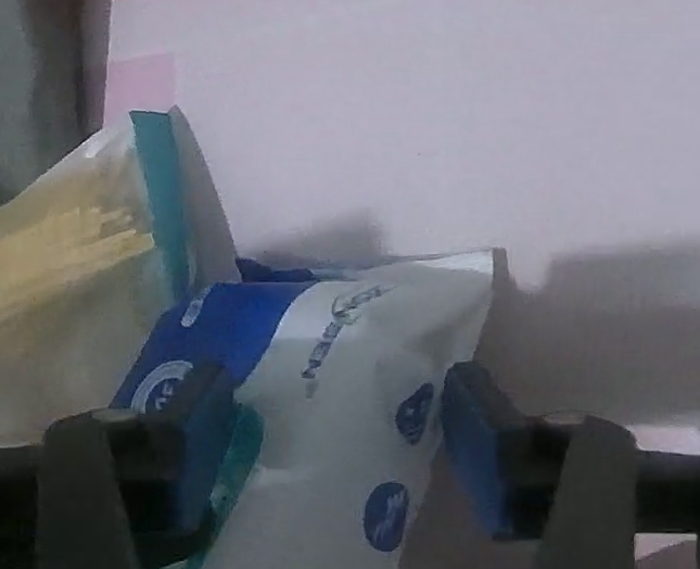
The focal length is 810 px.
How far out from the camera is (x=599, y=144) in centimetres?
16.7

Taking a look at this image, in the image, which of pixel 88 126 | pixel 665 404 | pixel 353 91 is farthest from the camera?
pixel 88 126

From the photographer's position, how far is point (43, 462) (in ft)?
0.275

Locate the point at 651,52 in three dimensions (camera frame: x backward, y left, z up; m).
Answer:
(-0.157, -0.064, 0.048)

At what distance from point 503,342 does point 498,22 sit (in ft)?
0.247

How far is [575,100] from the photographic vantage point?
0.560ft

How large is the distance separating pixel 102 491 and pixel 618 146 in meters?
0.129

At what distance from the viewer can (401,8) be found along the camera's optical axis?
201 millimetres

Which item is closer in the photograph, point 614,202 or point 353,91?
point 614,202

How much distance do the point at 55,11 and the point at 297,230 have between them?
125 millimetres

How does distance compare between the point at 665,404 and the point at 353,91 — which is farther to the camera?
the point at 353,91

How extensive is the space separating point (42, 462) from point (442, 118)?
138 millimetres

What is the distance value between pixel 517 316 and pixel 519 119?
0.148ft

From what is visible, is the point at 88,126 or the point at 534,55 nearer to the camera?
the point at 534,55

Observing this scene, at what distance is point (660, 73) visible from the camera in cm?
15.6

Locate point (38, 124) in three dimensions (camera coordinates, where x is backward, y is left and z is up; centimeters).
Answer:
(-26.6, 10.9, 5.5)

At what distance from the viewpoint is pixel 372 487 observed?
14.2cm

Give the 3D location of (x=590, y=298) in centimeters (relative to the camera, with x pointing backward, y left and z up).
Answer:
(-17.2, -5.2, -0.4)

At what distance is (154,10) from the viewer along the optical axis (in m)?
0.262

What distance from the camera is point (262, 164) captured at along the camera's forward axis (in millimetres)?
239

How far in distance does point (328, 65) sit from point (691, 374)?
0.127 metres

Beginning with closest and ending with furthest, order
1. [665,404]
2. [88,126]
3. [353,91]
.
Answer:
[665,404] → [353,91] → [88,126]

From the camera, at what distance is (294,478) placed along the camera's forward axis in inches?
5.44
